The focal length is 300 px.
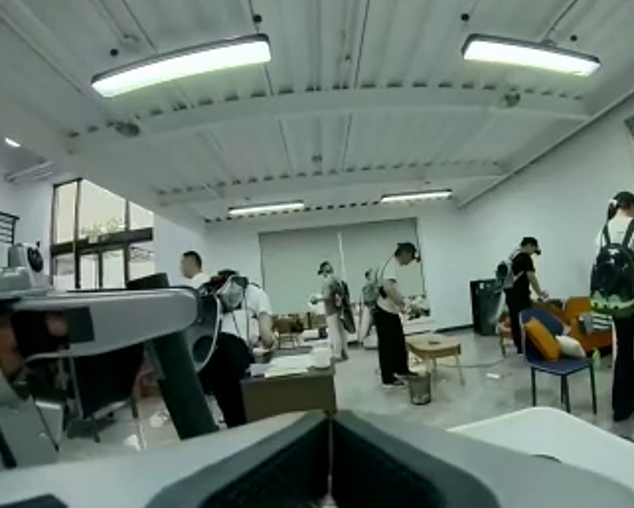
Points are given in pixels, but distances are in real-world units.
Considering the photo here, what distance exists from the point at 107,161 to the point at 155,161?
541mm

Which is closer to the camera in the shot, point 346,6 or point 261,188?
point 346,6

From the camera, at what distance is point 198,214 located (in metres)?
4.714

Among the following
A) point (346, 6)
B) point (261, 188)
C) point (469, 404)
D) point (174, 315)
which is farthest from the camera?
point (261, 188)

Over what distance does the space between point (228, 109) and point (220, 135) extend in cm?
61.7

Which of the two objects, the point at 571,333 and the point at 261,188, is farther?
the point at 261,188

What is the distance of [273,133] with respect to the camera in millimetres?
3053

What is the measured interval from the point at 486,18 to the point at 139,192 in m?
4.247

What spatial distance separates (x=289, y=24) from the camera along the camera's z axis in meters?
1.691

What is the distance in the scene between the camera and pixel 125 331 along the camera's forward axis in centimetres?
14.9

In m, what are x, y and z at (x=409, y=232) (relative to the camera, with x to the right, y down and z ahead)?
(1.536, -0.365, 4.812)

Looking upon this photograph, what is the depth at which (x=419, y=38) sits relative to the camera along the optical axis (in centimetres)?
183.8

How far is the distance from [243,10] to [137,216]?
4467mm

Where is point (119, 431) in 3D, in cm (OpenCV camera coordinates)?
(-187.5, 163.8, 228.9)

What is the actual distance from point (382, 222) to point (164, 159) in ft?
10.930

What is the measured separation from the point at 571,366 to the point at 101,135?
4298 mm

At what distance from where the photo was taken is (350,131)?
3.165 metres

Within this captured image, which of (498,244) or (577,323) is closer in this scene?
(577,323)

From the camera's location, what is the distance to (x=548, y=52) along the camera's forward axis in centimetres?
145.8

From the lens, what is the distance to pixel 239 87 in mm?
2274

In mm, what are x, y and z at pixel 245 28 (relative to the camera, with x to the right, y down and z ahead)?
(-477, -1464, 1684)

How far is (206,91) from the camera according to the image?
2266 mm

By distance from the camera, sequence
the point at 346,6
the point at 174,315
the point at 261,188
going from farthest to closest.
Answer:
the point at 261,188, the point at 346,6, the point at 174,315
